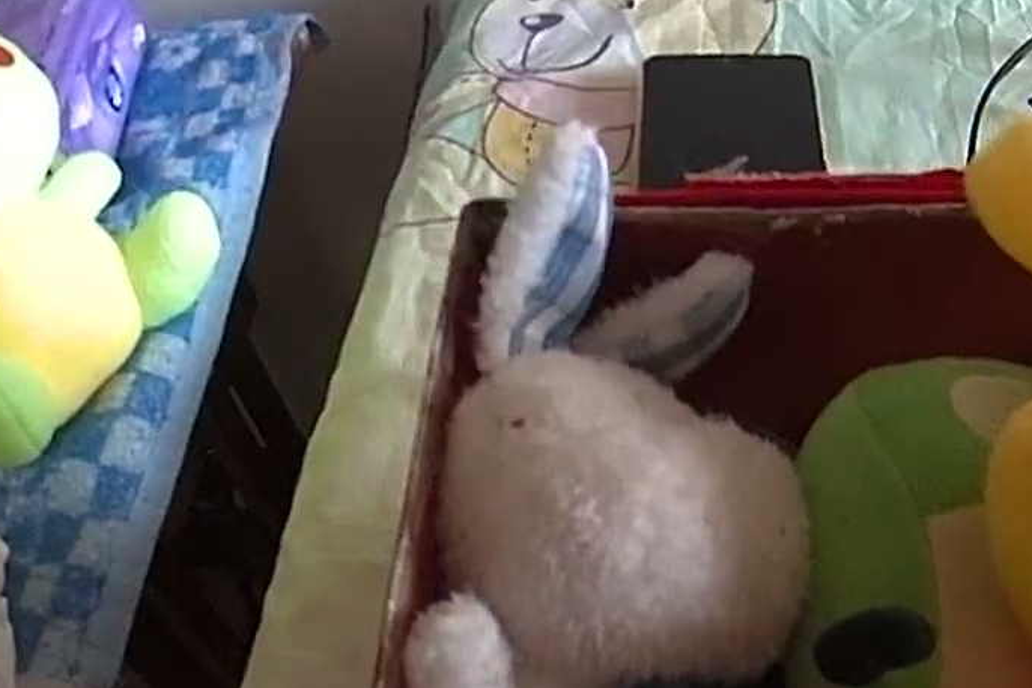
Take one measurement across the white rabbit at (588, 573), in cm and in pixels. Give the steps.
Actual span ≈ 6.4 cm
Endpoints: (440, 545), (796, 614)
Span in the image = √((796 − 440)² + (614 − 545)²) = 363 px
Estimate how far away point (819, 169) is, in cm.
39.5
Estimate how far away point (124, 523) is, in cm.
39.7
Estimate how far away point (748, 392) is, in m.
0.254
